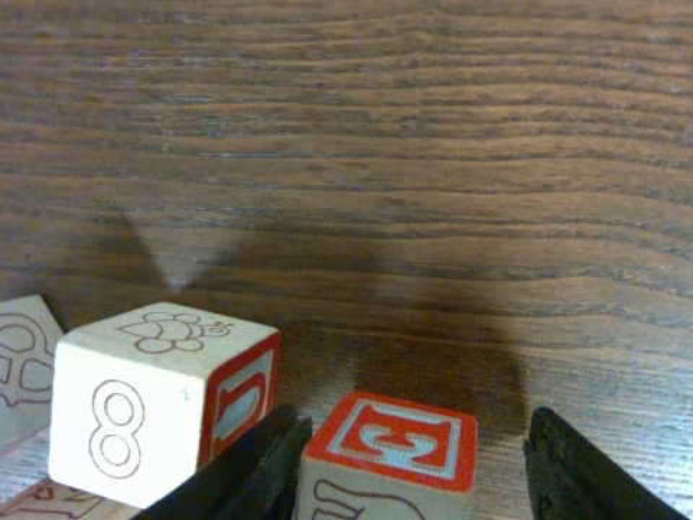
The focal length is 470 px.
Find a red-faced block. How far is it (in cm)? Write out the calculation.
Location: (389, 462)
Opposite edges: (303, 455), (475, 455)
Apparent size = 475 - 303 = 172 px
Actual size ≈ 3.0 cm
Depth = focal length × actual size / apparent size = 470 × 3.0 / 172 = 8.2 cm
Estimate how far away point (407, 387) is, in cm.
10.7
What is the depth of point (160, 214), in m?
0.11
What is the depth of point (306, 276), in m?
0.11
